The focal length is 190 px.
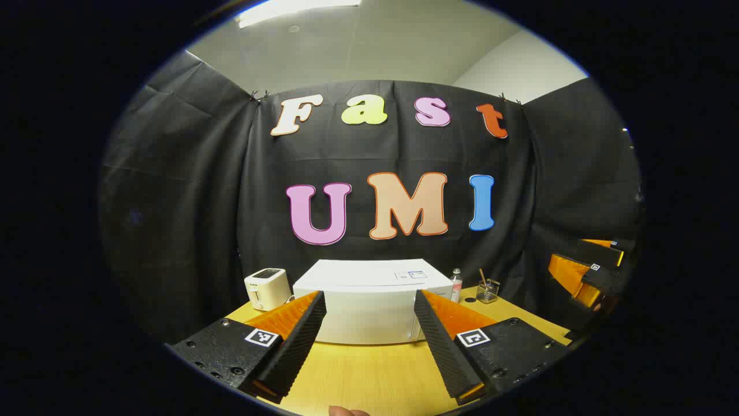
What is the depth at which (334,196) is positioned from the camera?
0.756 metres

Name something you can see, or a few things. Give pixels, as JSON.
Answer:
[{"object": "small clear bottle", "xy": [456, 284]}, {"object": "glass jar", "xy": [488, 290]}, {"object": "wooden bench", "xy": [369, 375]}]

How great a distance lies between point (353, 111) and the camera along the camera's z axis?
0.773 m

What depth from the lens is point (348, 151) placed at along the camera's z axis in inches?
30.22

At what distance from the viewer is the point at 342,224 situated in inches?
29.80

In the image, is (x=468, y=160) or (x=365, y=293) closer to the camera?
(x=365, y=293)

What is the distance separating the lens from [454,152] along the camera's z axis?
2.503ft

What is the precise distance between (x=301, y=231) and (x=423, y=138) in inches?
28.66

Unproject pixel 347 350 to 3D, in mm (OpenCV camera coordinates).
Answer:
(-62, 432, 363)

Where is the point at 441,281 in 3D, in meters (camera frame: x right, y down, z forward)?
(0.181, 0.201, 0.413)

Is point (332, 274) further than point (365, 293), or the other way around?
point (332, 274)

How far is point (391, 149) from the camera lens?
764 millimetres

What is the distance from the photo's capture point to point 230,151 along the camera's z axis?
2.199 ft

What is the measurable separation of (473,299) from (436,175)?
656mm

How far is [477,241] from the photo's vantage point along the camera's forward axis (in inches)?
29.74

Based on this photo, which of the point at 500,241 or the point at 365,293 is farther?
the point at 500,241

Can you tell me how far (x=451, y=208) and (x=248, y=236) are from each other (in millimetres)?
954

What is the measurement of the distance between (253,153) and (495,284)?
1321 millimetres
